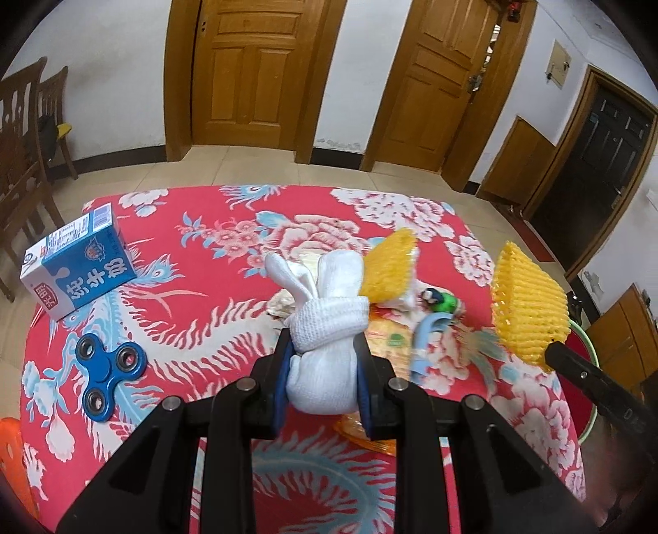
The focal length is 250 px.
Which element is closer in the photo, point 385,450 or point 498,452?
point 498,452

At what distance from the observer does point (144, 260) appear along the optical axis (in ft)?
0.649

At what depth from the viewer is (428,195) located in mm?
1676

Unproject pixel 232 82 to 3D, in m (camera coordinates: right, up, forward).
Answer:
(-0.619, 1.254, 1.237)

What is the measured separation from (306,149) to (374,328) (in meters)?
1.571

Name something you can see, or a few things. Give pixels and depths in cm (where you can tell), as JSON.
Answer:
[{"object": "milk carton", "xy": [78, 267]}, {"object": "rolled white sock", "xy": [329, 328], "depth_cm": 9.7}, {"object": "blue fidget spinner", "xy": [108, 370]}]

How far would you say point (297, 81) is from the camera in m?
1.270

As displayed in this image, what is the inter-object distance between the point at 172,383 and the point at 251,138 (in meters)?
1.809

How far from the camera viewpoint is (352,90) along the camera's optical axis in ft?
4.015

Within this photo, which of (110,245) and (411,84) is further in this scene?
(411,84)

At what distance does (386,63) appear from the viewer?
1.083 metres

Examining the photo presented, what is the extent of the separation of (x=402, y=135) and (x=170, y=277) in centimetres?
201.5

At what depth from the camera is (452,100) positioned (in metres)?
1.501

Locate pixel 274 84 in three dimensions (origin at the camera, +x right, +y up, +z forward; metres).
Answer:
(-0.334, 1.224, 1.287)

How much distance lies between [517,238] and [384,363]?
2233 millimetres

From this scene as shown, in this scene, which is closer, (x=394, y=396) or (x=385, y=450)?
(x=394, y=396)

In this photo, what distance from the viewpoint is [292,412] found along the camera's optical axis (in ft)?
0.481

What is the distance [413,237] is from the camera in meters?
0.209
